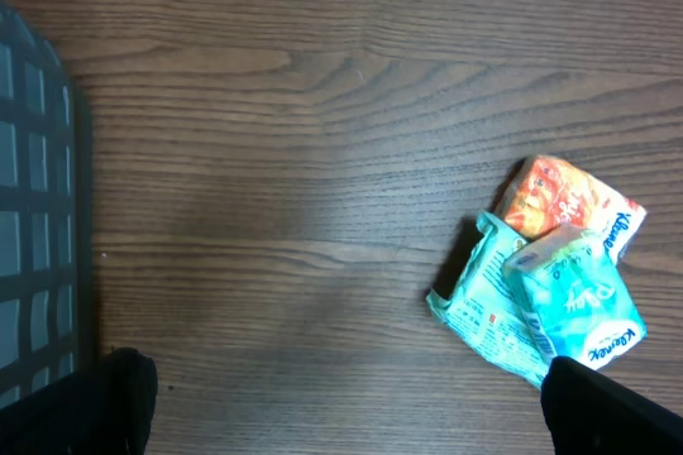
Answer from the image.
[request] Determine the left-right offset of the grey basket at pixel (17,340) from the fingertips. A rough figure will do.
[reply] 0.14 meters left to line up with the grey basket.
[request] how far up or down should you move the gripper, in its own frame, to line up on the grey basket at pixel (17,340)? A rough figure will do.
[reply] For the arm to point straight at the grey basket at pixel (17,340), its up/down shift in gripper coordinates is 0.04 meters down.
